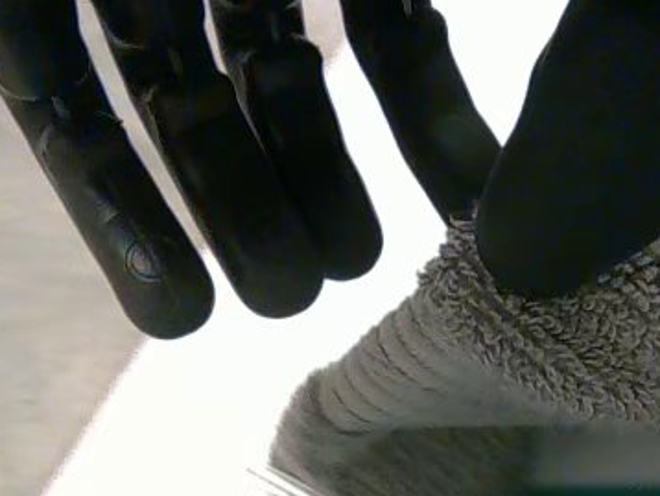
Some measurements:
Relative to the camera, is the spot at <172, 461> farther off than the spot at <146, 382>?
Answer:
No
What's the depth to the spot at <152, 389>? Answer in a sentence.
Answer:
In camera coordinates, the spot at <152, 389> has a depth of 477 millimeters.
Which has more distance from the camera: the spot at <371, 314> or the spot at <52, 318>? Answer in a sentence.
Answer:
Of the pair the spot at <52, 318> and the spot at <371, 314>, the one farther out is the spot at <52, 318>.
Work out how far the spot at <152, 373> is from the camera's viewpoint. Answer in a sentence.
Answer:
The spot at <152, 373> appears at a camera distance of 501 millimeters.
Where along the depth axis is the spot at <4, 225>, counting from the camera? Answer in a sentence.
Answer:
The camera sees the spot at <4, 225> at a depth of 519 millimeters.
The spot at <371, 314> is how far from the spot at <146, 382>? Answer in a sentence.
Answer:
The direct distance between the spot at <146, 382> and the spot at <371, 314> works out to 240 millimeters.
